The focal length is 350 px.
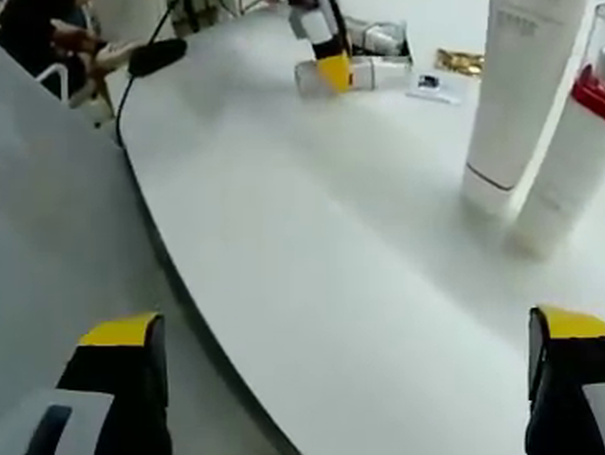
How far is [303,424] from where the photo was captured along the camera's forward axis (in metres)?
0.175

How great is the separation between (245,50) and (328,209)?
31.9 centimetres

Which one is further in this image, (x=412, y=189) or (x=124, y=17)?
(x=124, y=17)

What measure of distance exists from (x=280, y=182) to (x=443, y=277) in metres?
0.148

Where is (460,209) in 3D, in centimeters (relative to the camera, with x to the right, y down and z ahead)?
(11.7, -1.1, 24.3)

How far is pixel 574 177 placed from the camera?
147 millimetres

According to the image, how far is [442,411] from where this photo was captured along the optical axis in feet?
0.544

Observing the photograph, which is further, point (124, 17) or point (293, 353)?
point (124, 17)

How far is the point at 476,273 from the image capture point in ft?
0.691

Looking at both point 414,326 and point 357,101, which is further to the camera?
point 357,101

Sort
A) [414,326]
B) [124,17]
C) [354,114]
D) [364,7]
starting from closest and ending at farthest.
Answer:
[414,326]
[354,114]
[364,7]
[124,17]

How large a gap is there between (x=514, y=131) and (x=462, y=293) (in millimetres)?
107

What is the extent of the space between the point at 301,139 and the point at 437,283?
17.8 cm

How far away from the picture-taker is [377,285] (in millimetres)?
220

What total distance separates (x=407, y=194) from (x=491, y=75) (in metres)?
0.115

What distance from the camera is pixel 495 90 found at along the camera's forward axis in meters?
0.169

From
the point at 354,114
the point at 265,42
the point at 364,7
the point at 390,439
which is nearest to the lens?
the point at 390,439

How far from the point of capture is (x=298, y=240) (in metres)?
0.250

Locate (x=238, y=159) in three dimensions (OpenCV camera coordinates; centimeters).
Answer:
(-5.8, -6.0, 30.9)

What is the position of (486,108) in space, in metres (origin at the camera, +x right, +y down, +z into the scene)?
(0.112, -0.070, 0.182)

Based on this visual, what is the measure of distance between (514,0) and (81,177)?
35.0 centimetres

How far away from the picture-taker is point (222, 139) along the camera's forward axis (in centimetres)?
33.0

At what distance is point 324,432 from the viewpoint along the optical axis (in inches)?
6.73
